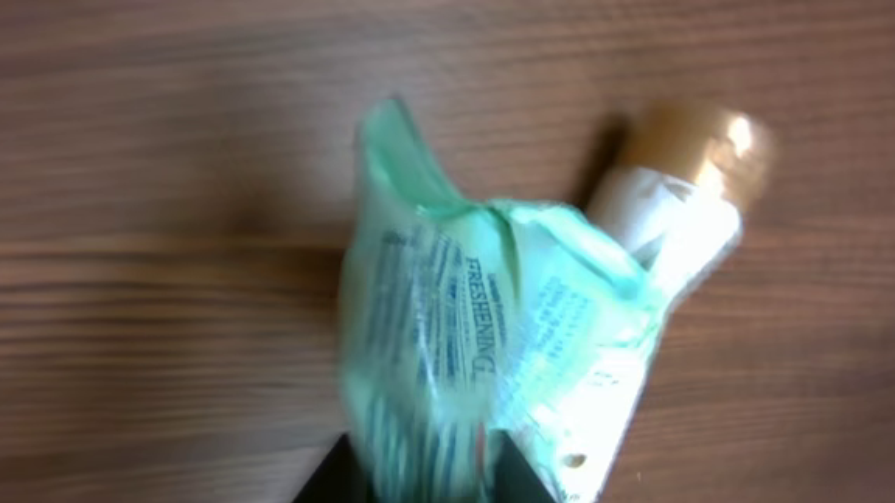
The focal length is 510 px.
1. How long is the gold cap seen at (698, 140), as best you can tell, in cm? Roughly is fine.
Around 5 cm.
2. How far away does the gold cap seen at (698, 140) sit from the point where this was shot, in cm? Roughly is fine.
Around 16 cm.
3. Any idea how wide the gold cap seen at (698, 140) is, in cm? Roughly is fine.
Around 3 cm.
